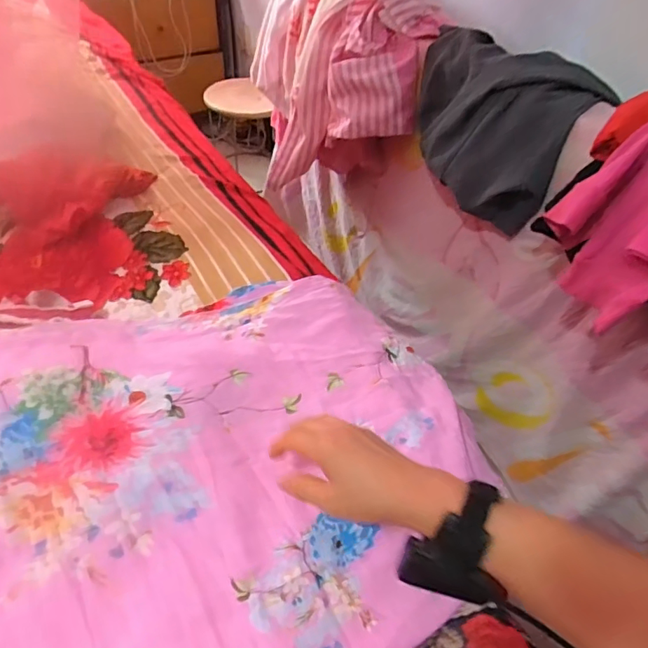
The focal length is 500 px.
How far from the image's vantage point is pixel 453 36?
2.546ft

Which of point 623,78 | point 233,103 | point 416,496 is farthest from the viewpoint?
point 233,103

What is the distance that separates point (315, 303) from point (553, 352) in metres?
0.415

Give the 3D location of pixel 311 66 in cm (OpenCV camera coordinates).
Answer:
(-2.2, -45.6, 89.9)

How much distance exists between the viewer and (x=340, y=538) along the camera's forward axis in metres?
0.464

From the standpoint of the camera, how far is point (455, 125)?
76.1 centimetres

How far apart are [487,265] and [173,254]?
505 mm

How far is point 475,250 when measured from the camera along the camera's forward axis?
85.5 cm

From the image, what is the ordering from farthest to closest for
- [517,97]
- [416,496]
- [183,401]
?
[517,97] → [183,401] → [416,496]

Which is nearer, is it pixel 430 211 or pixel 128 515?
pixel 128 515

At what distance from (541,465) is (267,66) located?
98.8 cm

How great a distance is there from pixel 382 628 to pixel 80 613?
0.248 meters

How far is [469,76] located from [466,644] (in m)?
0.729

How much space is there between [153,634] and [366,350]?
348 mm

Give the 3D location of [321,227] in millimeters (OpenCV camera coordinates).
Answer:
(-7, -244, 1276)

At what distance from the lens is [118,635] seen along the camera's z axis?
1.307 feet

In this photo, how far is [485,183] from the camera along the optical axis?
2.418 feet

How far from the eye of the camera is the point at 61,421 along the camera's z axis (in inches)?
18.58

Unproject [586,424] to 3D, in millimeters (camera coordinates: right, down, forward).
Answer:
(416, 160, 792)

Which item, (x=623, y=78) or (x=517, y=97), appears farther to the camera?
(x=623, y=78)

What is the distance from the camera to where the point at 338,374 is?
577 millimetres

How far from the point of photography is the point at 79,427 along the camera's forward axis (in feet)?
1.552

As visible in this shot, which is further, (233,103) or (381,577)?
(233,103)
